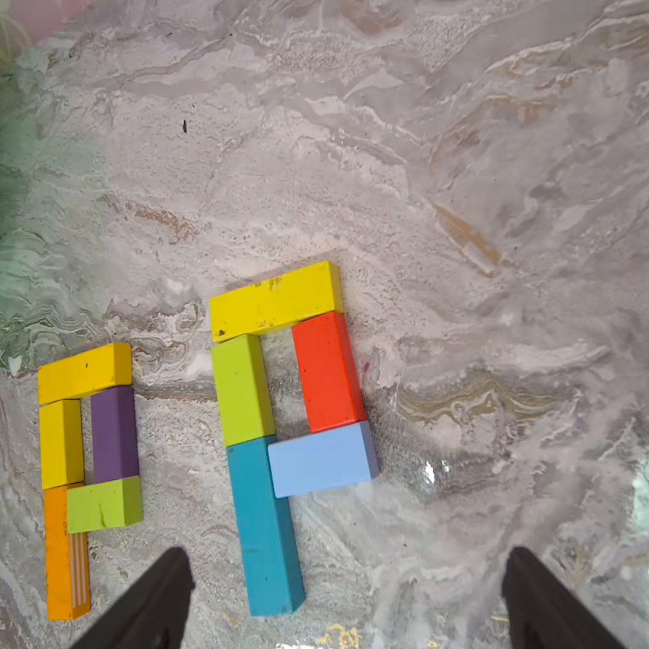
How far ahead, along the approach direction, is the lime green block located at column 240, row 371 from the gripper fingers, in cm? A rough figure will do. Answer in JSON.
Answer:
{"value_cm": 15}
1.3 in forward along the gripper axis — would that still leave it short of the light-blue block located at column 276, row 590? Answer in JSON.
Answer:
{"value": true}
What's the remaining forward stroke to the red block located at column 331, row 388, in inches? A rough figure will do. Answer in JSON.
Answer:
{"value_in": 5}
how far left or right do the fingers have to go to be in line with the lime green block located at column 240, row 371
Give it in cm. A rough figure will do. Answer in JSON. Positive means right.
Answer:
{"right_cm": -6}
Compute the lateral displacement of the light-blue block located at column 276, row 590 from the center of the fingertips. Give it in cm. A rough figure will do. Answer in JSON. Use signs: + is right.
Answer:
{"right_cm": -4}
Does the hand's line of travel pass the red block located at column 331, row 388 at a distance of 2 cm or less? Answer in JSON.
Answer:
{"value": false}
